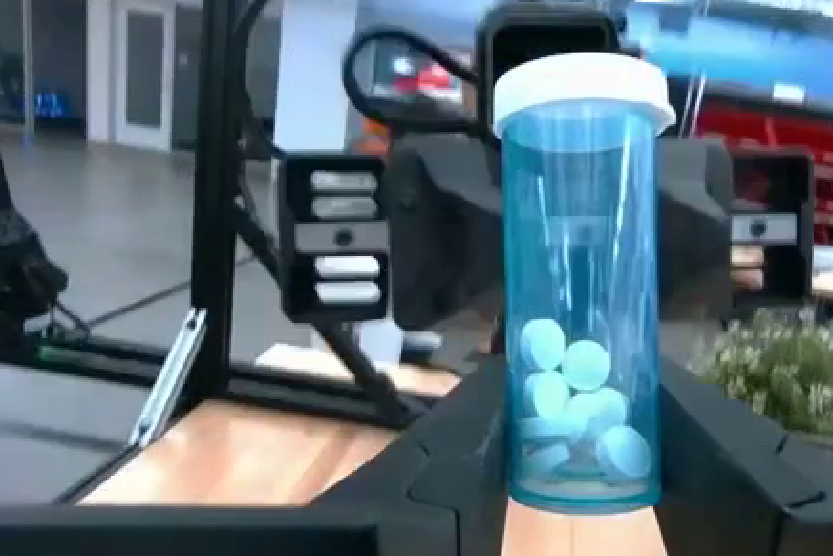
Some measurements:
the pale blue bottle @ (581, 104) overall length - 2.4 inches
